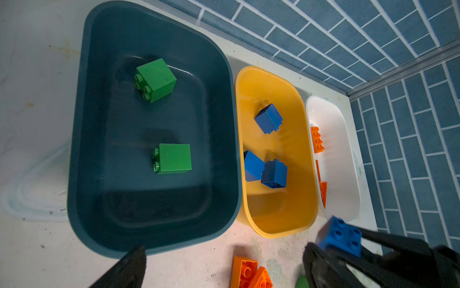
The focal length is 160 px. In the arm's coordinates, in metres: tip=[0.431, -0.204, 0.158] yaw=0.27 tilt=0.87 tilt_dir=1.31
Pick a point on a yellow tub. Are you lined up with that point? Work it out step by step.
Yellow tub: at (280, 211)
Going straight down, the gripper lands at: (167, 223)
Gap right in the image ≈ 0.208 m
Gap up in the image ≈ 0.007 m
Image right, in the arm's axes = (cos(yaw), sin(yaw)) = (cos(0.27), sin(0.27)) = (0.964, 0.267)
Image up, in the arm's axes = (-sin(yaw), cos(yaw)) = (-0.267, 0.964)
Move = gap right · image right + gap up · image up = 0.208 · (0.964, 0.267) + 0.007 · (-0.267, 0.964) = (0.199, 0.062) m
Goal = tip + move = (0.431, -0.204) + (0.199, 0.062) = (0.630, -0.142) m
Length of the move = √(0.199² + 0.062²) = 0.208 m
Lined up (within 0.02 m)? 0.208 ≥ 0.02, so no
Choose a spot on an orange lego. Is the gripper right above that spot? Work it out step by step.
Orange lego: at (318, 147)
Going straight down, the gripper lands at: (167, 223)
Gap right in the image ≈ 0.351 m
Gap up in the image ≈ 0.145 m
Image right, in the arm's axes = (cos(yaw), sin(yaw)) = (cos(0.27), sin(0.27)) = (0.964, 0.267)
Image up, in the arm's axes = (-sin(yaw), cos(yaw)) = (-0.267, 0.964)
Move = gap right · image right + gap up · image up = 0.351 · (0.964, 0.267) + 0.145 · (-0.267, 0.964) = (0.300, 0.233) m
Goal = tip + move = (0.431, -0.204) + (0.300, 0.233) = (0.731, 0.029) m
Length of the move = √(0.300² + 0.233²) = 0.380 m
Lined up (within 0.02 m)? 0.380 ≥ 0.02, so no
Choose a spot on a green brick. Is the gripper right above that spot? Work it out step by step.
Green brick: at (155, 79)
Going straight down, the gripper lands at: (167, 223)
Gap right in the image ≈ -0.035 m
Gap up in the image ≈ 0.166 m
Image right, in the arm's axes = (cos(yaw), sin(yaw)) = (cos(0.27), sin(0.27)) = (0.964, 0.267)
Image up, in the arm's axes = (-sin(yaw), cos(yaw)) = (-0.267, 0.964)
Move = gap right · image right + gap up · image up = -0.035 · (0.964, 0.267) + 0.166 · (-0.267, 0.964) = (-0.078, 0.151) m
Goal = tip + move = (0.431, -0.204) + (-0.078, 0.151) = (0.353, -0.053) m
Length of the move = √((-0.078)² + 0.151²) = 0.170 m
Lined up (within 0.02 m)? 0.170 ≥ 0.02, so no
